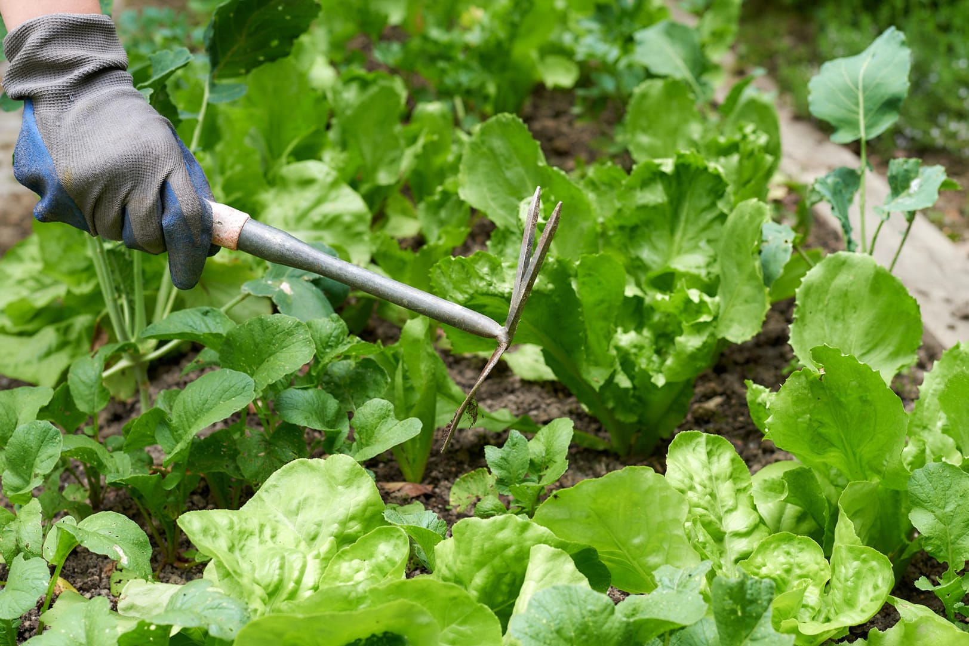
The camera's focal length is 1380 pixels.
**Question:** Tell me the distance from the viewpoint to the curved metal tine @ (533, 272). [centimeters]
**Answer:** 89 cm or so.

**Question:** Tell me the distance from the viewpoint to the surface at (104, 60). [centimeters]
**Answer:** 99 cm or so.

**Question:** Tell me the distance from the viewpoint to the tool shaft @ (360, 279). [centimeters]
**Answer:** 92 cm or so.

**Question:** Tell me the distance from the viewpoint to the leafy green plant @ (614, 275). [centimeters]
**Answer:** 106 cm or so.

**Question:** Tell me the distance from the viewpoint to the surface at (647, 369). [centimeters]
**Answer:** 108 cm or so.

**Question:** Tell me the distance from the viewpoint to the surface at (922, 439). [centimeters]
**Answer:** 98 cm or so.

